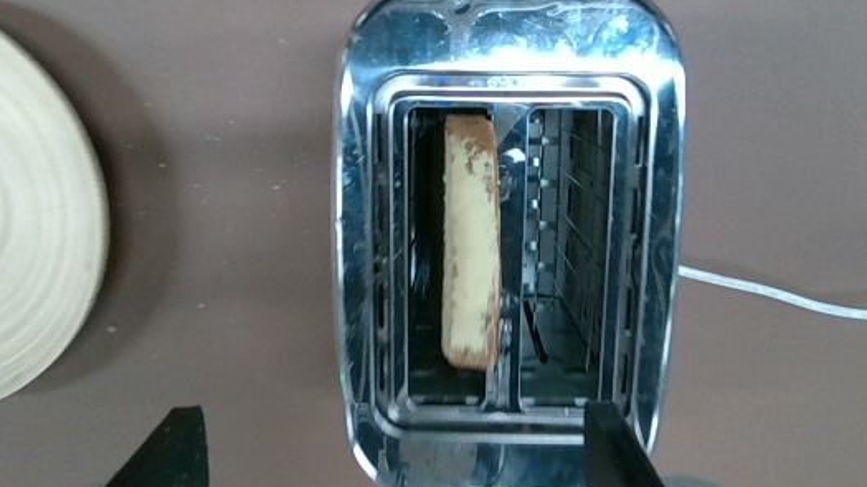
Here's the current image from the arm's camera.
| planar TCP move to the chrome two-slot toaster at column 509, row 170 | right by 4.3 cm and up by 5.1 cm |
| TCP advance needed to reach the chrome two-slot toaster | 12.0 cm |
